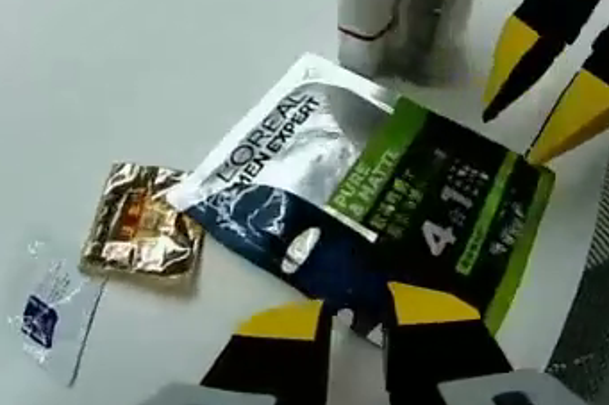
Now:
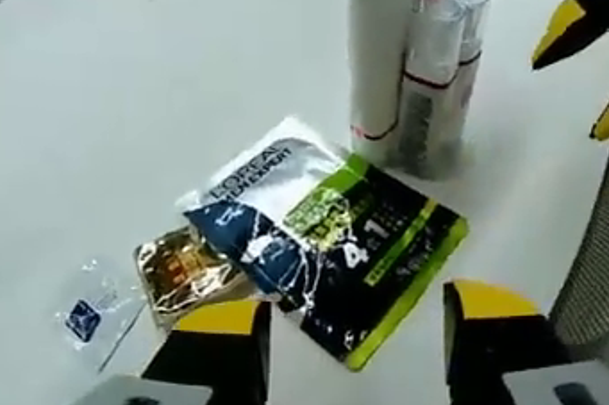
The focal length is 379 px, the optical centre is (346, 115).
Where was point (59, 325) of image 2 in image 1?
[15, 332]
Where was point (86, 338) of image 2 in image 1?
[47, 343]
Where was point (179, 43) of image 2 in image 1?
out of view
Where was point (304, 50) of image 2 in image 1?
out of view
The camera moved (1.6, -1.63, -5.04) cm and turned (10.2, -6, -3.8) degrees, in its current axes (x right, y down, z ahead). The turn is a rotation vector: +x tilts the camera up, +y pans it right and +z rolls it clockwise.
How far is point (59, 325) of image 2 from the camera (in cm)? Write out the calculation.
Same point in image 1: (15, 332)
Lens distortion: too large to triangulate
Depth by eye ≈ 16.0 cm
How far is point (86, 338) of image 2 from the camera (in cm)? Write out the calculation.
Same point in image 1: (47, 343)
Lens distortion: too large to triangulate
Depth by eye ≈ 15.8 cm
